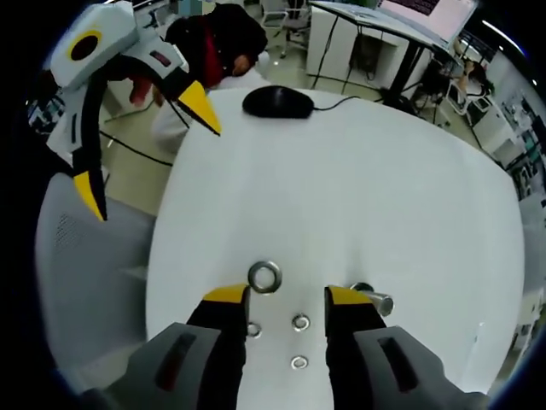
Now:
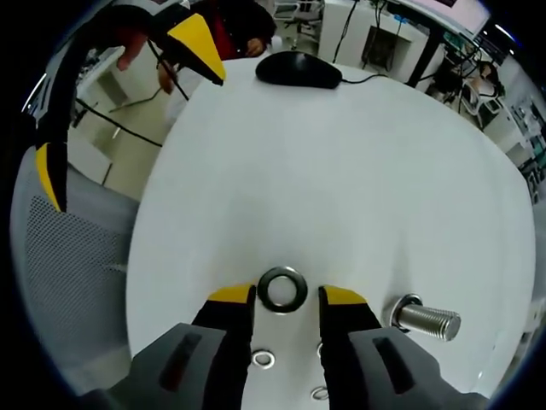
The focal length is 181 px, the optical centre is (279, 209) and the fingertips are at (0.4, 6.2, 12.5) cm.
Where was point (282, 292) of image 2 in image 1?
[264, 279]
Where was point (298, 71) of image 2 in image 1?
[276, 105]
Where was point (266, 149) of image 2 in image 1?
[253, 176]
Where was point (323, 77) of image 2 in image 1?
[298, 108]
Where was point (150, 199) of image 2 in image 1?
[165, 216]
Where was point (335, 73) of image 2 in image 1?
[308, 103]
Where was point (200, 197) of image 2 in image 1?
[205, 214]
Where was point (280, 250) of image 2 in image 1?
[263, 250]
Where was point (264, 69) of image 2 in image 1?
[250, 103]
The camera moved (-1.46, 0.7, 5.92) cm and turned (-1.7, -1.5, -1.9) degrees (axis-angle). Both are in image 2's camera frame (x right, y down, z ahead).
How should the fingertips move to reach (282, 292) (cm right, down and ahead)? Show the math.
In image 1: (264, 279)
Lens distortion: small
With the camera's turn undone = (264, 279) rotated by (1.7, 1.5, 1.9) degrees = (267, 272)
Parallax in y = 272 − 292 = -20 px
Pixels from centre = 272 − 209 = 63 px
Depth = (focal length × move down − pixels from centre × move ahead) ÷ parallax = (181 × 0.7 − 63 × 5.92) ÷ (-20) = (126.7 − 372.96) ÷ (-20) = -246.26 ÷ (-20) = 12.3 cm
Right of the camera ≈ 0.2 cm
Down from the camera ≈ 6.1 cm
From the fingertips = (right, down, depth) − fingertips = (0.2, 6.1, 12.3) − (0.4, 6.2, 12.5) = (-0.2, -0.1, -0.2) cm
Between the fingers? yes
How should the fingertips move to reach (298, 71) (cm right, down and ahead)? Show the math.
In image 1: (276, 105)
Lens distortion: too large to triangulate
Depth ≈ 16.9 cm
Right of the camera ≈ 2.2 cm
Down from the camera ≈ -16.3 cm
From the fingertips = (right, down, depth) − fingertips = (2.2, -16.3, 16.9) − (0.4, 6.2, 12.5) = (1.8, -22.5, 4.4) cm
Between the fingers? no
